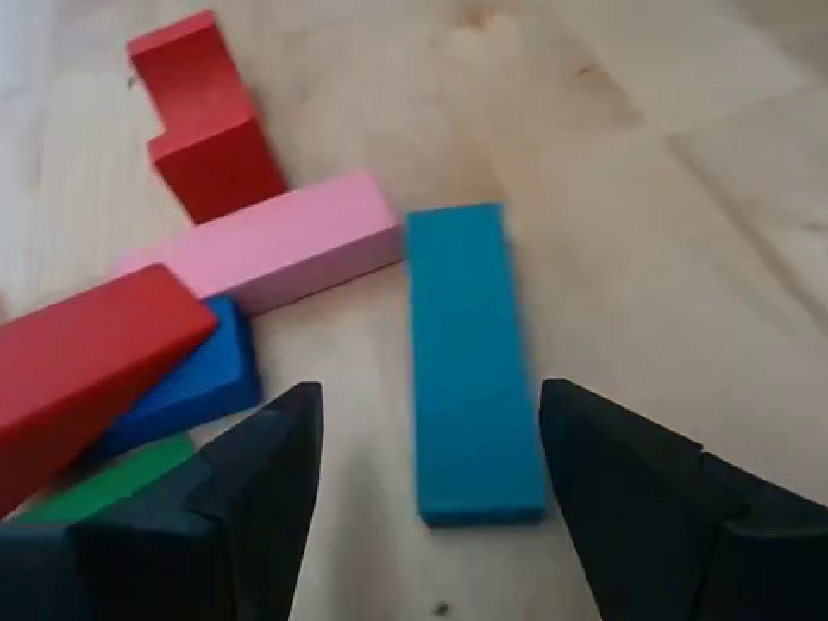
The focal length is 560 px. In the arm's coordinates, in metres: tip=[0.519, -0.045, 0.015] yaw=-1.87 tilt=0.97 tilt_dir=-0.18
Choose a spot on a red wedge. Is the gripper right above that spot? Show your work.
Red wedge: at (37, 388)
Going straight down, the gripper lands at: (436, 417)
Gap right in the image ≈ -0.077 m
Gap up in the image ≈ 0.003 m
Image right, in the arm's axes = (cos(yaw), sin(yaw)) = (cos(-1.87), sin(-1.87)) = (-0.295, -0.956)
Image up, in the arm's axes = (-sin(yaw), cos(yaw)) = (0.956, -0.295)
Move = gap right · image right + gap up · image up = -0.077 · (-0.295, -0.956) + 0.003 · (0.956, -0.295) = (0.026, 0.073) m
Target = tip + move = (0.519, -0.045) + (0.026, 0.073) = (0.545, 0.028) m
Distance to move = √(0.026² + 0.073²) = 0.077 m
Lined up (within 0.02 m)? 0.077 ≥ 0.02, so no
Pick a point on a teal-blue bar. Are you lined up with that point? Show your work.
Teal-blue bar: at (470, 364)
Going straight down, the gripper lands at: (436, 417)
Gap right in the image ≈ 0.008 m
Gap up in the image ≈ 0.011 m
Image right, in the arm's axes = (cos(yaw), sin(yaw)) = (cos(-1.87), sin(-1.87)) = (-0.295, -0.956)
Image up, in the arm's axes = (-sin(yaw), cos(yaw)) = (0.956, -0.295)
Move = gap right · image right + gap up · image up = 0.008 · (-0.295, -0.956) + 0.011 · (0.956, -0.295) = (0.008, -0.011) m
Target = tip + move = (0.519, -0.045) + (0.008, -0.011) = (0.527, -0.056) m
Distance to move = √(0.008² + (-0.011)²) = 0.014 m
Lined up (within 0.02 m)? 0.014 < 0.02, so yes
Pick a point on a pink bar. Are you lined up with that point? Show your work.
Pink bar: at (280, 245)
Going straight down, the gripper lands at: (436, 417)
Gap right in the image ≈ -0.037 m
Gap up in the image ≈ 0.047 m
Image right, in the arm's axes = (cos(yaw), sin(yaw)) = (cos(-1.87), sin(-1.87)) = (-0.295, -0.956)
Image up, in the arm's axes = (-sin(yaw), cos(yaw)) = (0.956, -0.295)
Move = gap right · image right + gap up · image up = -0.037 · (-0.295, -0.956) + 0.047 · (0.956, -0.295) = (0.056, 0.022) m
Target = tip + move = (0.519, -0.045) + (0.056, 0.022) = (0.575, -0.023) m
Distance to move = √(0.056² + 0.022²) = 0.060 m
Lined up (within 0.02 m)? 0.060 ≥ 0.02, so no
